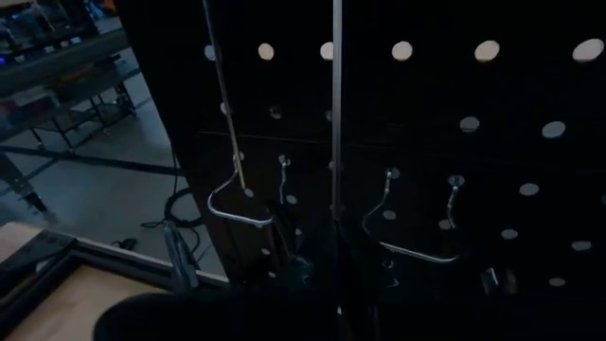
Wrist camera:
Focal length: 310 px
Question: whats closer to the camera the point at 306,278 or the point at 146,219
Answer: The point at 306,278.

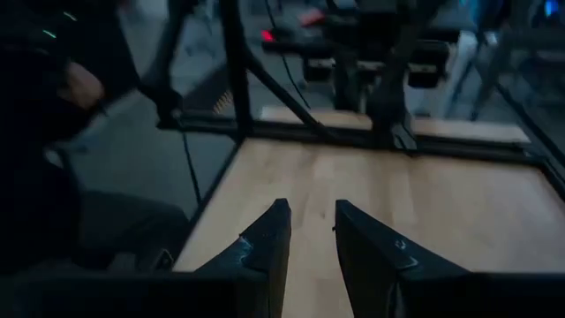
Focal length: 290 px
Question: whats closer to the camera the point at 370,64 or the point at 350,134
Answer: The point at 370,64.

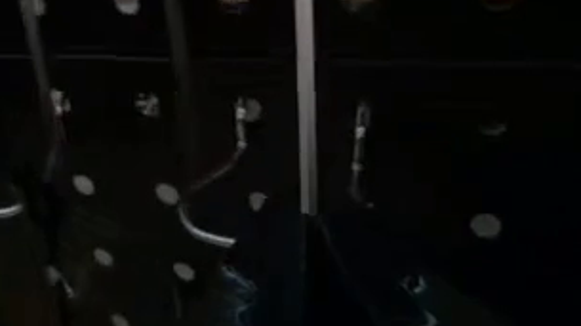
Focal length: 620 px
Question: whats closer to the camera the point at 277,31 or the point at 256,256
Answer: The point at 256,256.

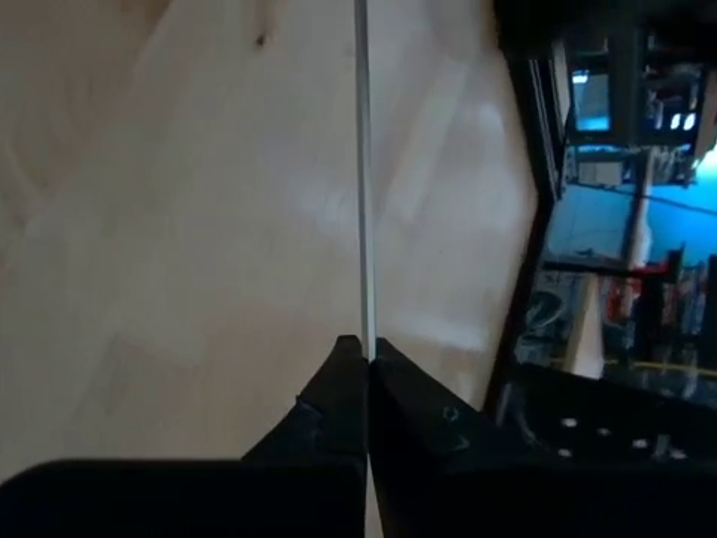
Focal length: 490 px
Question: whats closer to the camera the point at 271,326 or the point at 93,165
Answer: The point at 93,165.

